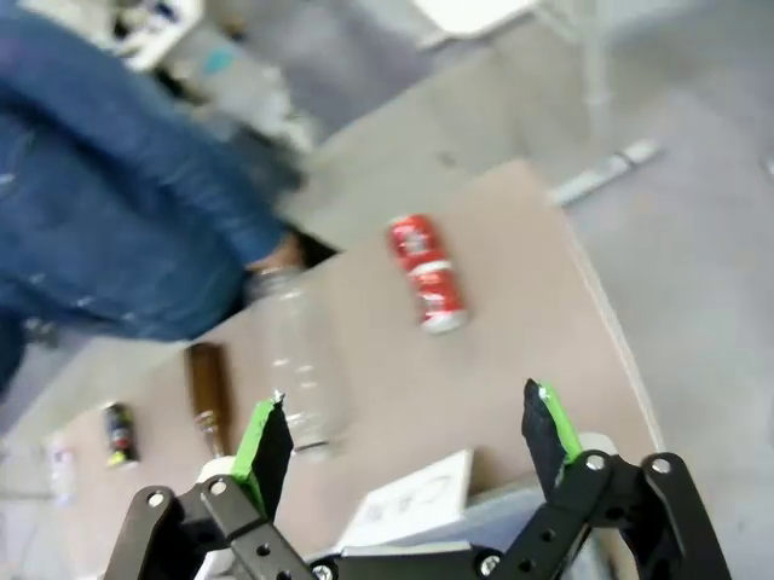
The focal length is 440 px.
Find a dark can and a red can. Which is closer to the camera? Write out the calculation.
Dark can: at (116, 433), depth: about 64.6 cm
Red can: at (426, 272), depth: about 46.0 cm
Comparison: 46.0 < 64.6
Closer to the camera: red can
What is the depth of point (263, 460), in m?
0.120
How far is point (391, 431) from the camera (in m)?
0.480
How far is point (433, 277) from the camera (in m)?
0.453
